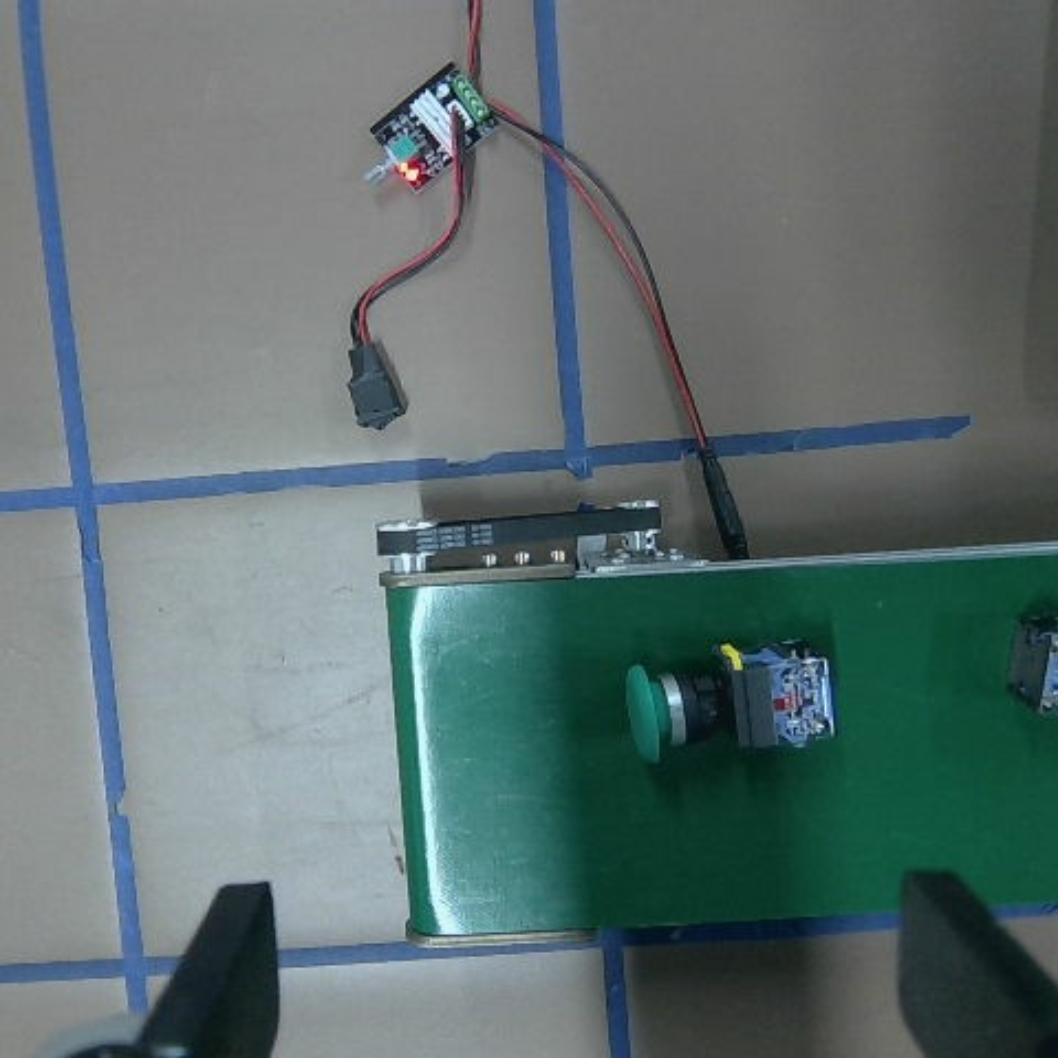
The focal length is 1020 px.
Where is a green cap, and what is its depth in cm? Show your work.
Position in the image: (649, 706)
Edge pixels: (648, 675), (648, 761)
Size in the image = 761 - 675 = 86 px
Physical size: about 3.6 cm
Depth = focal length * physical size / size in the image = 1020 * 3.6 / 86 = 42.7 cm
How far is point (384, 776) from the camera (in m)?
0.501
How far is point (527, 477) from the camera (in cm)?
48.6
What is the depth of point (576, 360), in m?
0.481
